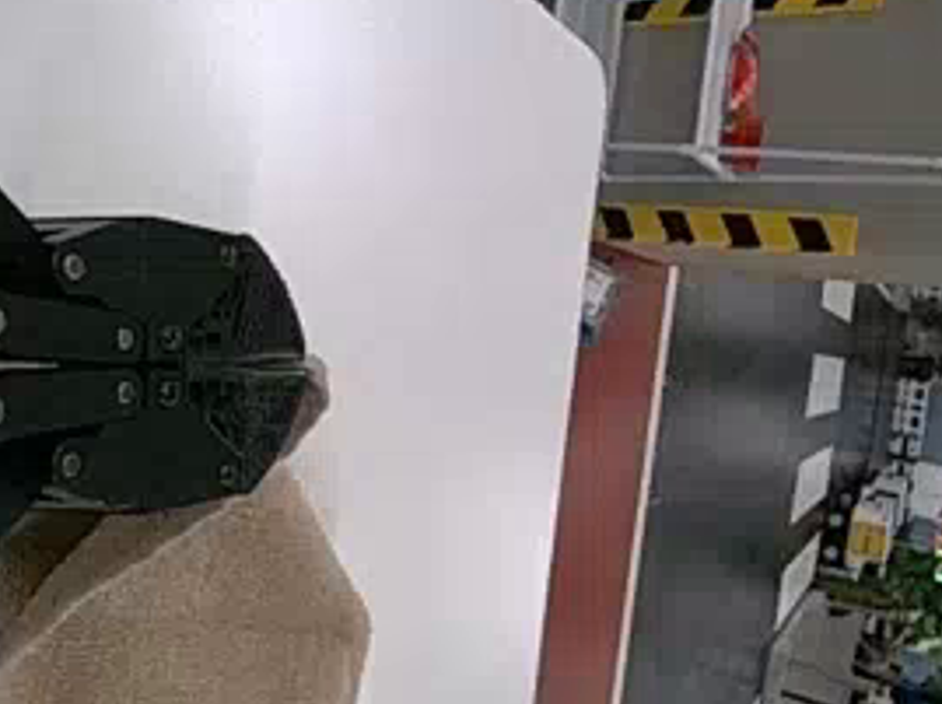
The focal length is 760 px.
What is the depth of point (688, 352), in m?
3.48
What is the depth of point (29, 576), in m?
0.27
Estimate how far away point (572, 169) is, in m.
0.57
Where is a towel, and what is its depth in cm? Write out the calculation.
Position in the image: (183, 646)
Edges: (15, 628), (369, 628)
Span in pixels = 369 − 15 = 354 px
True span ≈ 12.9 cm
Distance = focal length × true span / span in pixels = 760 × 12.9 / 354 = 27.7 cm
